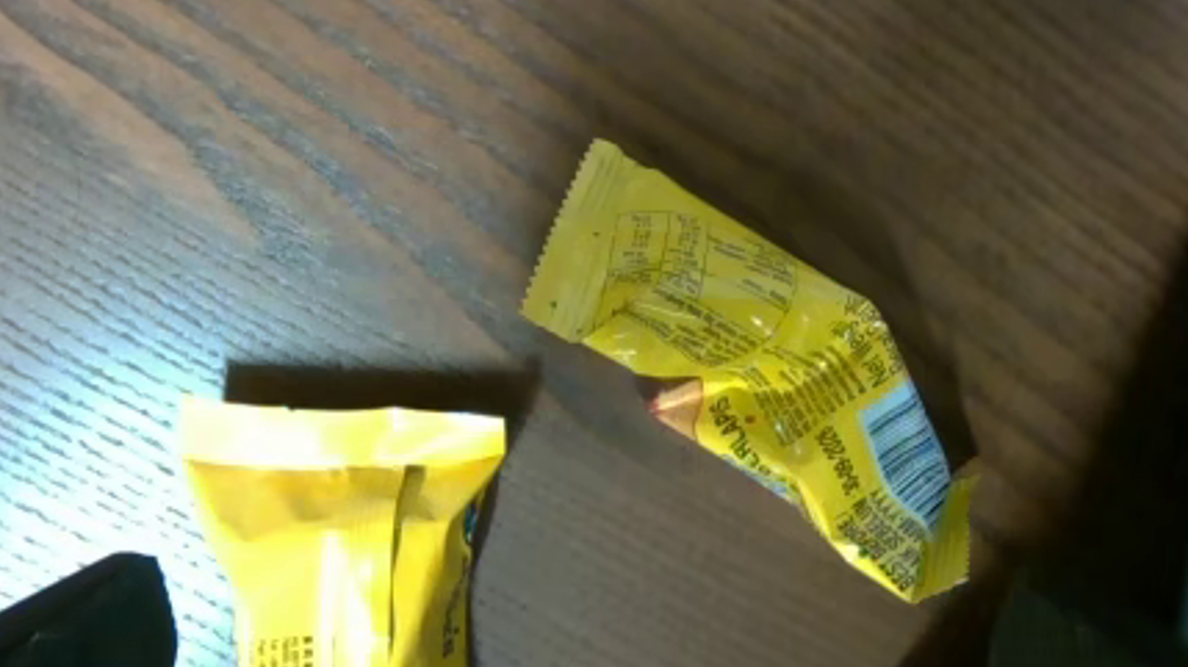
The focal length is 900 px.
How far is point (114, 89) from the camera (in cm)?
18.5
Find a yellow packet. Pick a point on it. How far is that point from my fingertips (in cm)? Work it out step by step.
Where the fingertips would meet: at (567, 606), depth ≈ 9.5 cm
Yellow packet: at (666, 289), depth ≈ 16.4 cm
Ahead = object depth - fingertip depth = 16.4 - 9.5 = 6.9 cm
Right of the fingertips ≈ 1.7 cm
Down from the fingertips ≈ -3.4 cm
Total distance = √(ahead² + right² + down²) = √(6.9² + 1.7² + (-3.4)²) = 7.9 cm
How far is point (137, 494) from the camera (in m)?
0.193
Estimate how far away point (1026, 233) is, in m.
0.206
